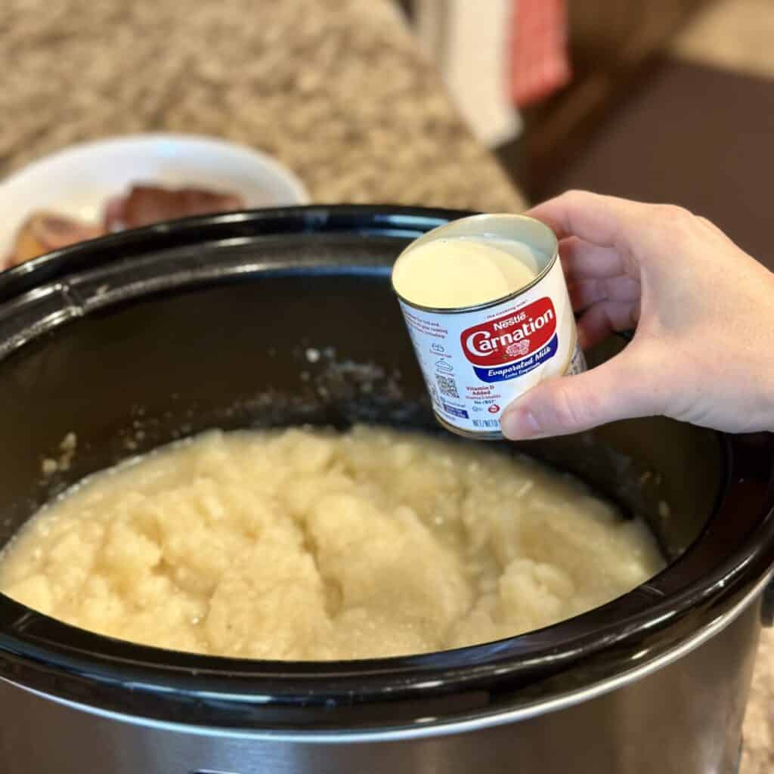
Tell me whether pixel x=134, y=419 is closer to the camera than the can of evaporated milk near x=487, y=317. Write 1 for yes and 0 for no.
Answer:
0
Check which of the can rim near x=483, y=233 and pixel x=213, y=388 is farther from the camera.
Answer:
Pixel x=213, y=388, it's more distant.
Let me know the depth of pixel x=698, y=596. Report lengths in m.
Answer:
Its depth is about 0.458 metres.
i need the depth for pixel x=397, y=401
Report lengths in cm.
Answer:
I'd estimate 69.6 centimetres.
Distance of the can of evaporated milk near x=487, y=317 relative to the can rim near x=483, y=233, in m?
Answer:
approx 0.066 metres
